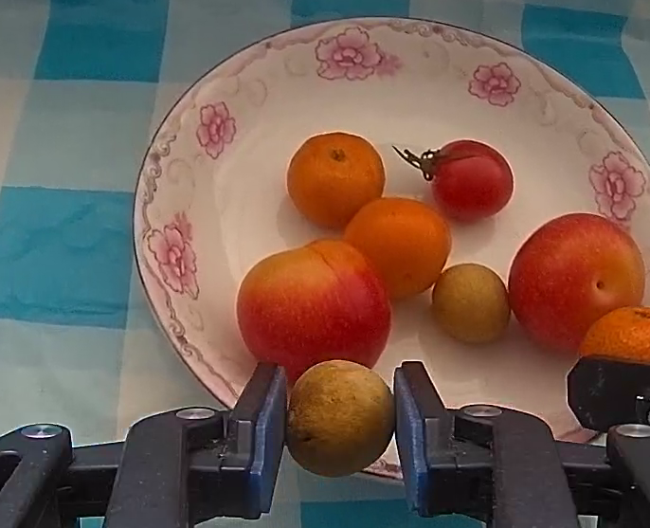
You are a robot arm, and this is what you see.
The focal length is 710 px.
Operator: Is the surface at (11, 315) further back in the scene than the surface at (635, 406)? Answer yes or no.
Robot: Yes
